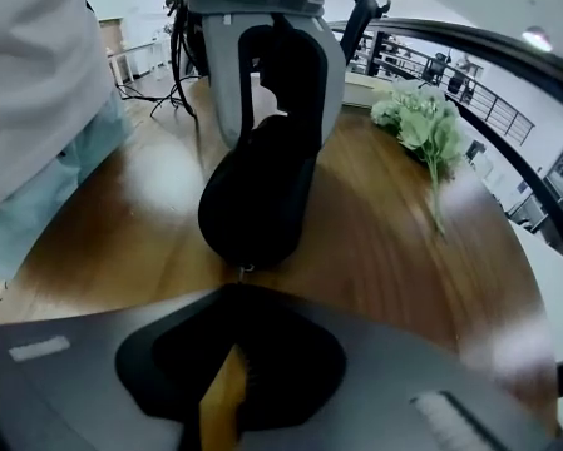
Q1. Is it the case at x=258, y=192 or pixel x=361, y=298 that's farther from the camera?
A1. pixel x=361, y=298

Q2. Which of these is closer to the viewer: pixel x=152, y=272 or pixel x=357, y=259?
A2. pixel x=152, y=272

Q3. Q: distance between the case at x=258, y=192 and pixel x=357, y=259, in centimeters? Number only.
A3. 9.6

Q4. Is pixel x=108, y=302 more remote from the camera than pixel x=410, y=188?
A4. no

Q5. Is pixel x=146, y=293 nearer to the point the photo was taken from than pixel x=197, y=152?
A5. yes

